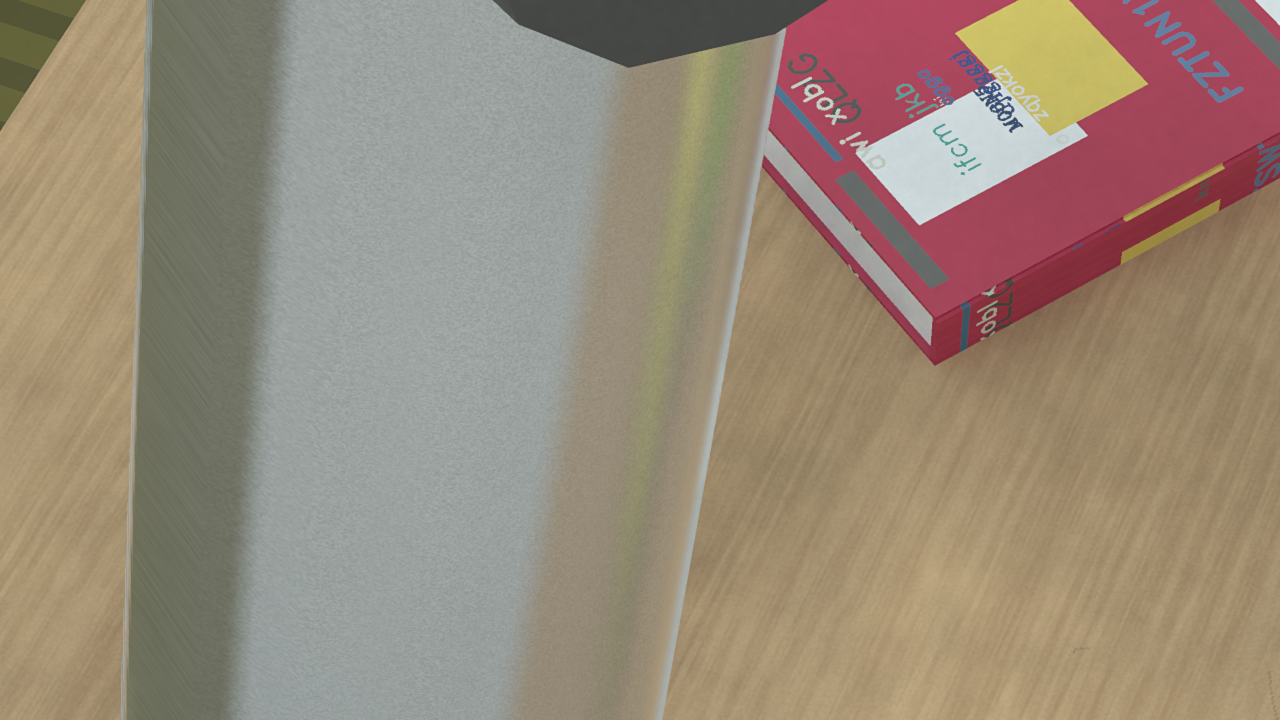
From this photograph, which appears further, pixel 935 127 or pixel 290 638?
pixel 935 127

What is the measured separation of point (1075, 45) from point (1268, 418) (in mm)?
103

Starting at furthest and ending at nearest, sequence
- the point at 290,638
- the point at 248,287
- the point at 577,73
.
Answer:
1. the point at 290,638
2. the point at 248,287
3. the point at 577,73

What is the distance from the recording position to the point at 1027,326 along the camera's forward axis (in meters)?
1.050

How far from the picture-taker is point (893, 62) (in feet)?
3.526

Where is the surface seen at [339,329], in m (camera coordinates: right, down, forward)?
(-0.032, -0.003, 0.496)

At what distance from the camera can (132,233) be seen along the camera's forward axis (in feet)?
3.503

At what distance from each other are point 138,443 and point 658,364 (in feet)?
0.221

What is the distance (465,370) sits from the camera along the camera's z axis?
0.499 metres

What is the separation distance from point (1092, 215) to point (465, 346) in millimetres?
566

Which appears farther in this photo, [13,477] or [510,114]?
[13,477]

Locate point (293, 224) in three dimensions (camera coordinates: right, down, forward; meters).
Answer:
(-0.036, -0.014, 0.489)

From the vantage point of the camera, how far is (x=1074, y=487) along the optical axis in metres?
1.023

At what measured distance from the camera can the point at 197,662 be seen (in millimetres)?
552

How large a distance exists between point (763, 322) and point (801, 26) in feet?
0.249

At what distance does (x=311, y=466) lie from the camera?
1.687ft

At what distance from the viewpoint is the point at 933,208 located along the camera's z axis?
1049 millimetres

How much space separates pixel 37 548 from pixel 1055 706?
223mm

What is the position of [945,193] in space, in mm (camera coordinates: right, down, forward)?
(69, -38, 1052)

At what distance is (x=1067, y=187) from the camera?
1052 millimetres

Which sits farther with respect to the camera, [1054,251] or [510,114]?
[1054,251]

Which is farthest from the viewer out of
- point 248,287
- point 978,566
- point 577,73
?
point 978,566
